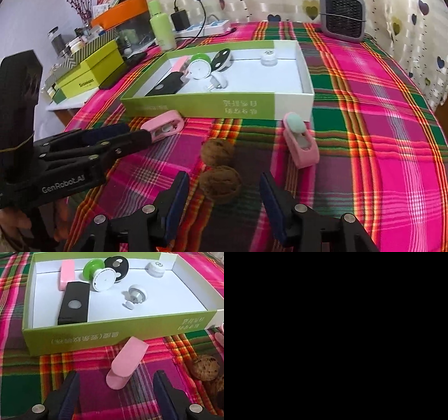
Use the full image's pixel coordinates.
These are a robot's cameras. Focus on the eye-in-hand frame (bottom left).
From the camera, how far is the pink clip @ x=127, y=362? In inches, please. 5.3 in
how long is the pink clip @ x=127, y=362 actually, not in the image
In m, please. 0.048 m
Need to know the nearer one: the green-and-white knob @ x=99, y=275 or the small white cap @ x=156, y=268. the green-and-white knob
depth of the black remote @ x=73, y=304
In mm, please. 165 mm
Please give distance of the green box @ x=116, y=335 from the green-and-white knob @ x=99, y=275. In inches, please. 3.3 in
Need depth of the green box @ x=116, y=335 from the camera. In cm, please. 15.8 cm
